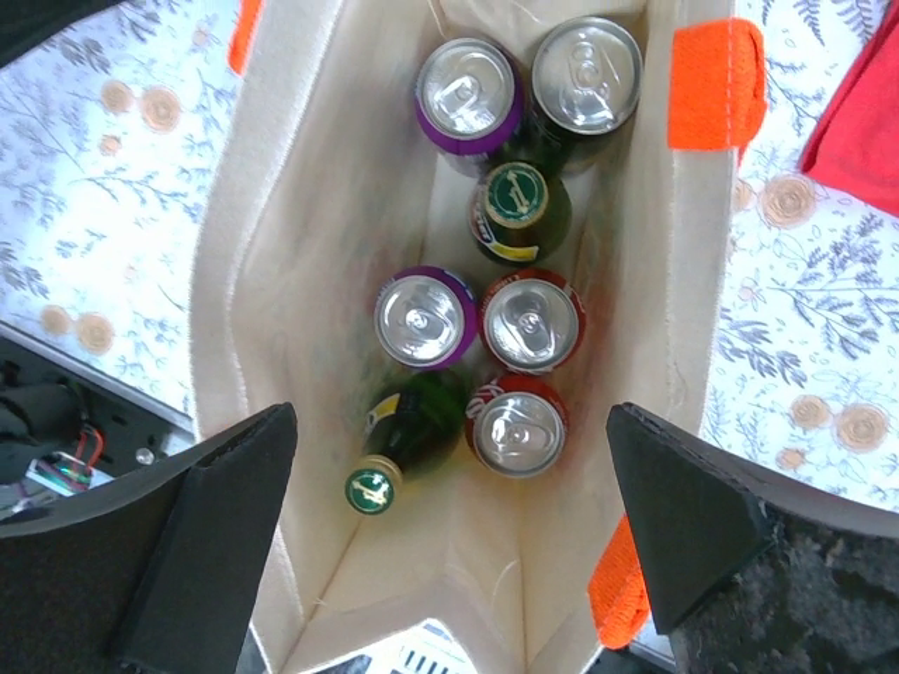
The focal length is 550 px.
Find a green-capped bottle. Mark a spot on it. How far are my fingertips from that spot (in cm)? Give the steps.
Where the fingertips would meet: at (451, 412), depth ≈ 14.9 cm
Green-capped bottle: at (413, 428), depth ≈ 32.7 cm
Ahead = object depth - fingertip depth = 32.7 - 14.9 = 17.8 cm
Right of the fingertips ≈ -2.3 cm
Down from the fingertips ≈ 3.2 cm
Distance = √(ahead² + right² + down²) = √(17.8² + (-2.3)² + 3.2²) = 18.2 cm
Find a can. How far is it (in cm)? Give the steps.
Location: (426, 308)
Opposite edges: (374, 317), (476, 317)
Size in pixels = 476 - 374 = 102 px
Real size ≈ 6.2 cm
Distance from the camera = focal length × real size / size in pixels = 550 × 6.2 / 102 = 33.4 cm
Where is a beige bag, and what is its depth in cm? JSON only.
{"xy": [335, 195], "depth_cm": 27.2}
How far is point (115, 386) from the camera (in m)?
0.494
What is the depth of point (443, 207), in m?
0.433
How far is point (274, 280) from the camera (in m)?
0.234
